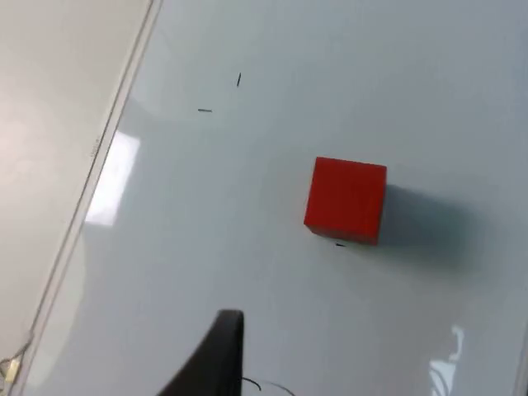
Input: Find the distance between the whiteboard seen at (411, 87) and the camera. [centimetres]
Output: Its depth is about 39.6 centimetres.
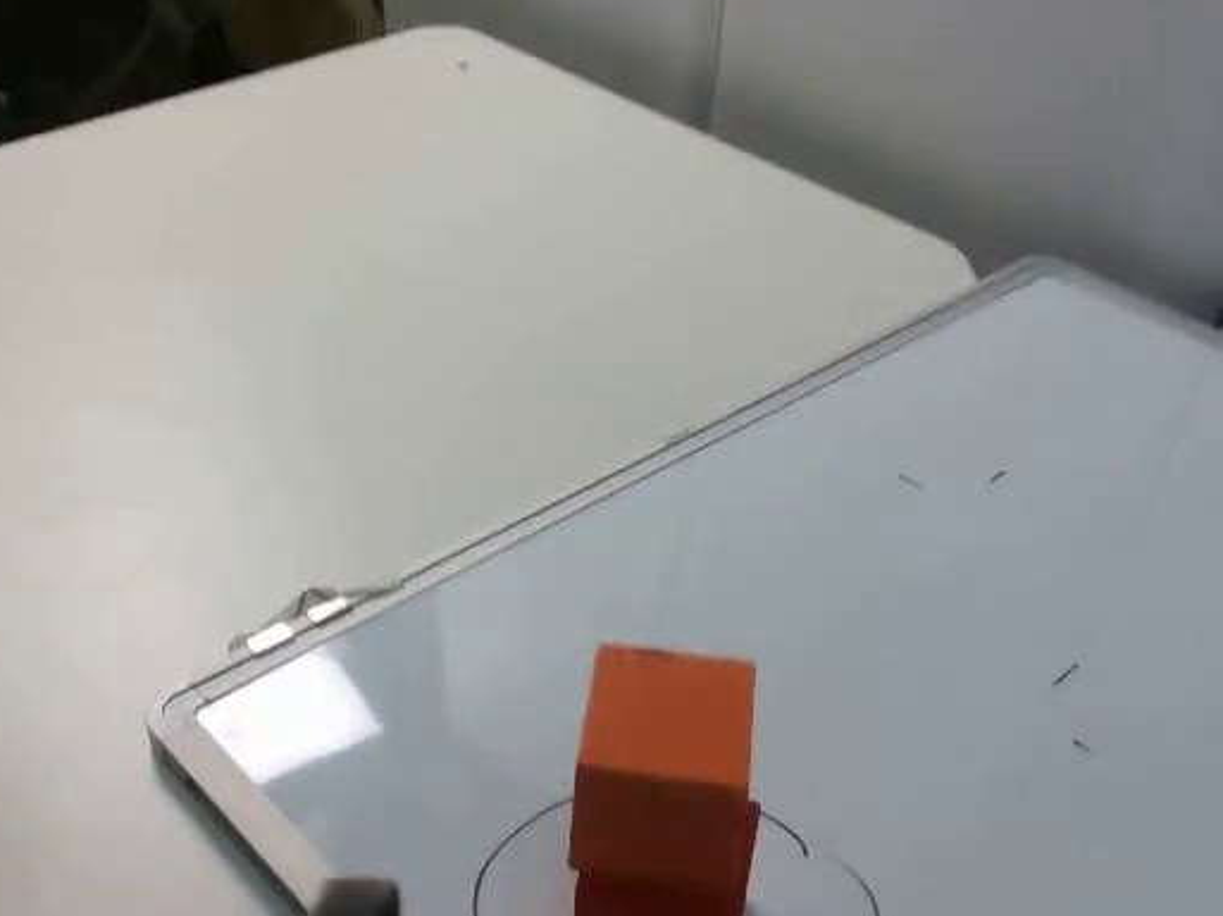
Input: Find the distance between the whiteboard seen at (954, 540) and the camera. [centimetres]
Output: Its depth is about 65.2 centimetres.
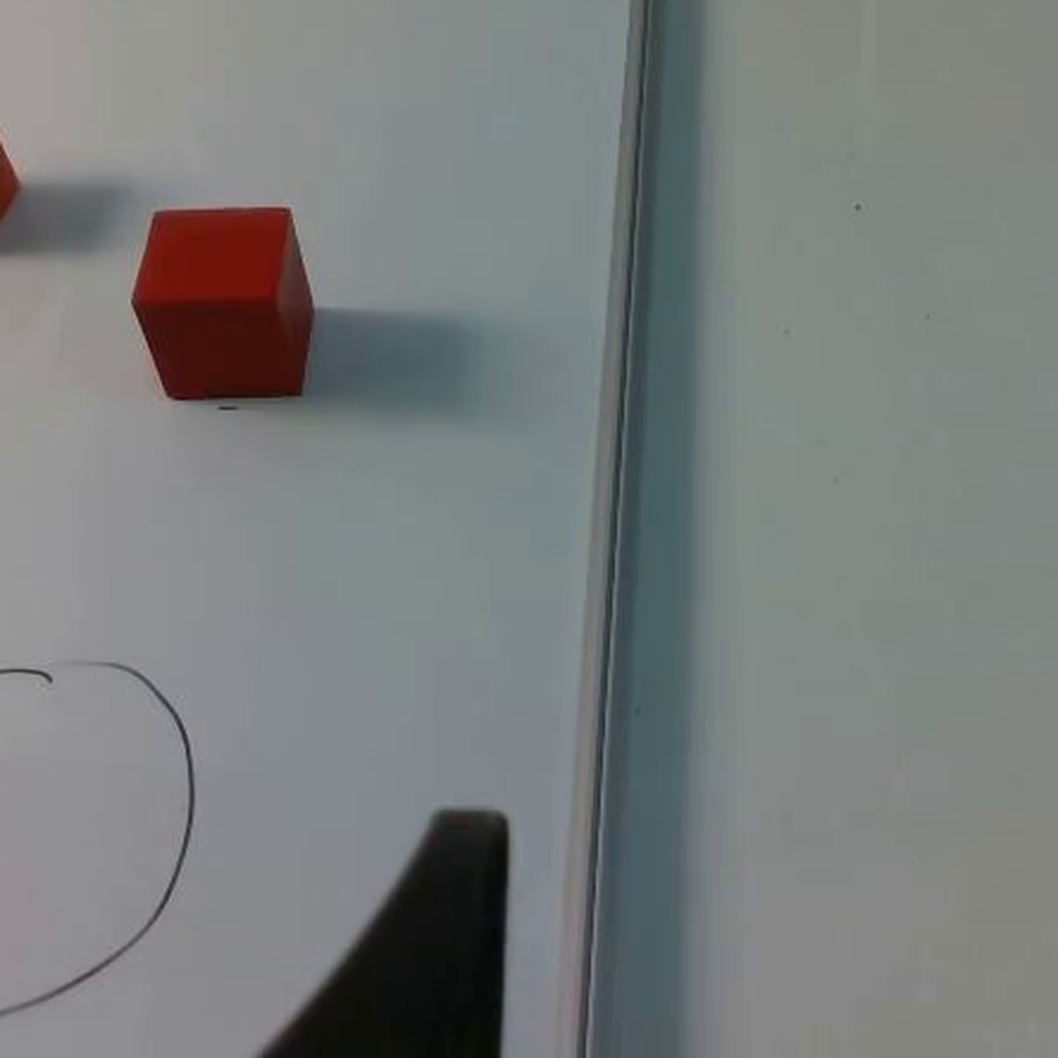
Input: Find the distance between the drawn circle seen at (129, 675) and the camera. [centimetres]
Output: Its depth is about 46.6 centimetres.
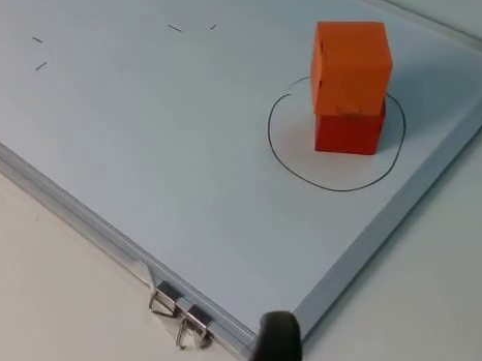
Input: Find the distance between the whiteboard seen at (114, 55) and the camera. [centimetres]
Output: Its depth is about 61.5 centimetres.
